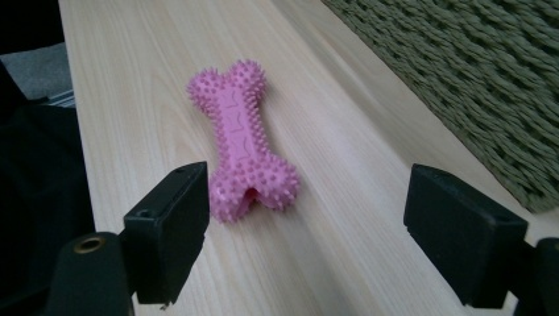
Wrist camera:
Tell me how far into the scene the bone at pixel (243, 146) sits, measured from the camera. A rough figure will do. 17 centimeters
quick check: the spot at (149, 178) or the spot at (251, 192) closer to cam? the spot at (251, 192)
Please report the distance between the lens and the basket at pixel (462, 73). A rough figure will do. 17 centimeters
Who's farther from the camera here, the spot at (306, 261) or the spot at (176, 138)? the spot at (176, 138)
Need the farther of the spot at (158, 279) and the spot at (463, 170) from the camera. the spot at (463, 170)
So how far is the bone at pixel (243, 146) from the basket at pixel (462, 73)? A rough figure will do. 14 centimeters
distance the spot at (149, 178) and the spot at (24, 298)
A rough figure will do. 15 centimeters
Report the depth value at the spot at (24, 298). A rough figure will do. 23 centimeters
